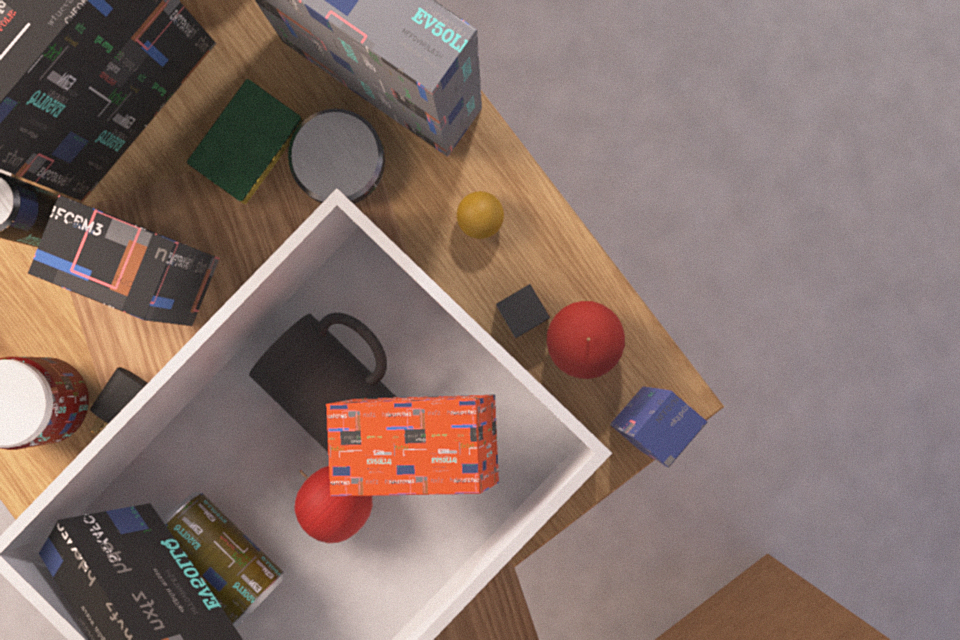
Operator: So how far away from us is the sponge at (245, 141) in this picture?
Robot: About 1.21 meters.
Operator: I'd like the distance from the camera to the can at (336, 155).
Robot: About 1.20 meters.
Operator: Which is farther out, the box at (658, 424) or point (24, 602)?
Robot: Point (24, 602).
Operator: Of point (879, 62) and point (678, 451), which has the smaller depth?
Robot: Point (678, 451).
